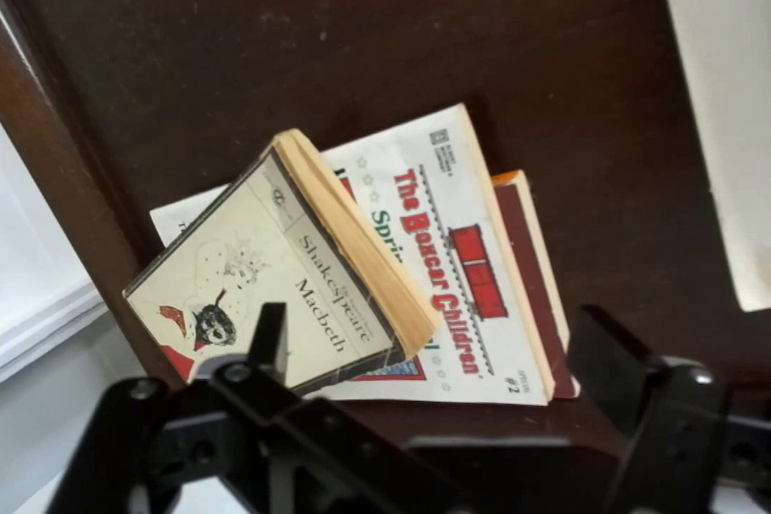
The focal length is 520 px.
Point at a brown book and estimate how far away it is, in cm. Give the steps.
Pixel: (526, 271)
Edges: (507, 172), (571, 398)
Size in the image = sqrt((571 - 507)^2 + (398 - 172)^2) = 235 px
Real size ≈ 10.2 cm
Distance from the camera = focal length * real size / size in the image = 520 * 10.2 / 235 = 22.6 cm
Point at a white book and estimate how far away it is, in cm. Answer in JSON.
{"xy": [437, 242], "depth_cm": 21.5}
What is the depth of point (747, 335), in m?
0.202
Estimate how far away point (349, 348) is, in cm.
25.3
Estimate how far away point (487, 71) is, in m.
0.202
